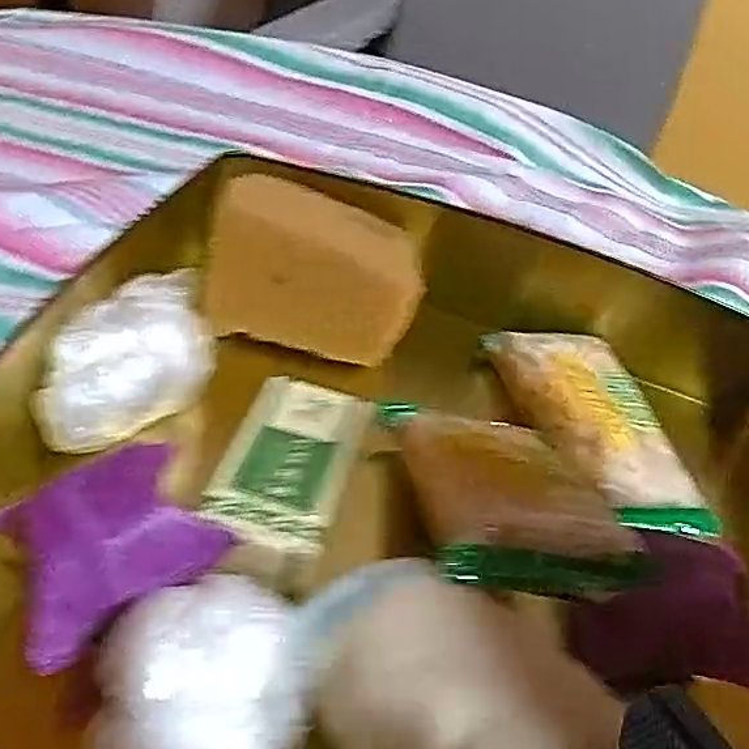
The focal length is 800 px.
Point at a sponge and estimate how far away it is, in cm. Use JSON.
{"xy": [306, 272], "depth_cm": 28.7}
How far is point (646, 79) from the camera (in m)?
0.851
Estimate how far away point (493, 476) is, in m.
0.214
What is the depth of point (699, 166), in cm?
87.4
